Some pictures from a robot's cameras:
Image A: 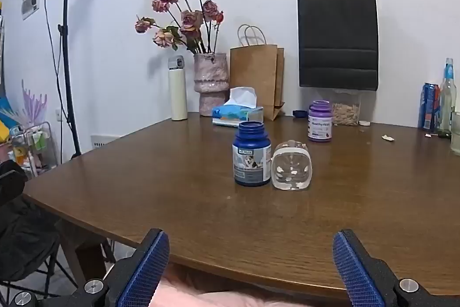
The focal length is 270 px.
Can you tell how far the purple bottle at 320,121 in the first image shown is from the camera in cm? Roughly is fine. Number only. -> 65
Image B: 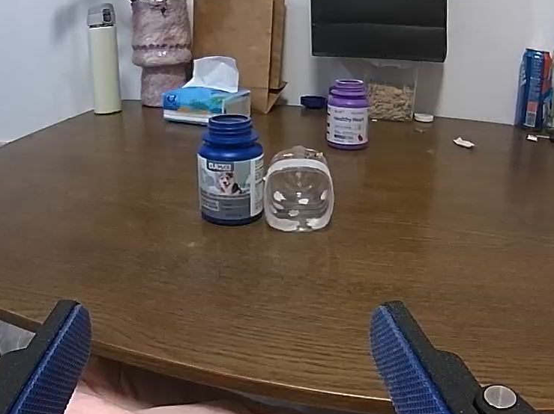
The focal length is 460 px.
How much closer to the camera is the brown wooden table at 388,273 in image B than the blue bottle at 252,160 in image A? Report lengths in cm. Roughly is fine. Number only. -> 7
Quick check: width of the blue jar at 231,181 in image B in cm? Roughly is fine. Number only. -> 6
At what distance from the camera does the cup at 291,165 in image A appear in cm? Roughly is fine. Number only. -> 42
